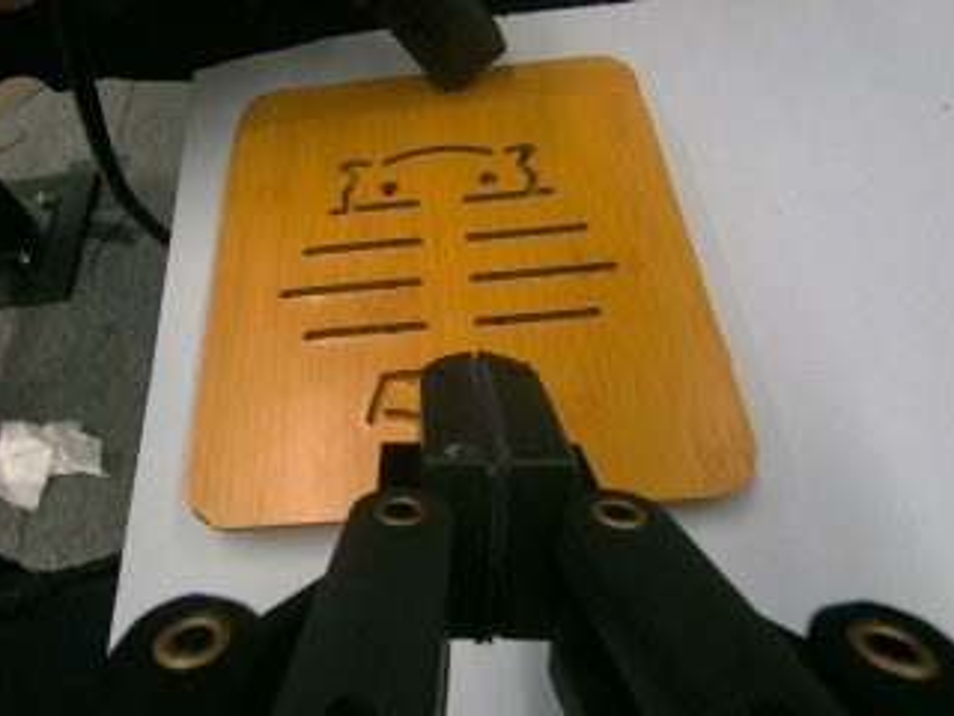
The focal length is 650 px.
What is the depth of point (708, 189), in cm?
21.0
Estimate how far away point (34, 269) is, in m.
1.128
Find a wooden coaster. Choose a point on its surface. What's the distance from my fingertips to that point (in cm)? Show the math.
Where the fingertips would meet: at (459, 396), depth ≈ 11.2 cm
Wooden coaster: at (454, 222), depth ≈ 19.8 cm
Forward = object depth - fingertip depth = 19.8 - 11.2 = 8.6 cm
Right of the fingertips ≈ 0.5 cm
Down from the fingertips ≈ -4.8 cm
Straight-line distance = sqrt(forward^2 + right^2 + down^2) = sqrt(8.6^2 + 0.5^2 + (-4.8)^2) = 9.9 cm
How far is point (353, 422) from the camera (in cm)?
16.9
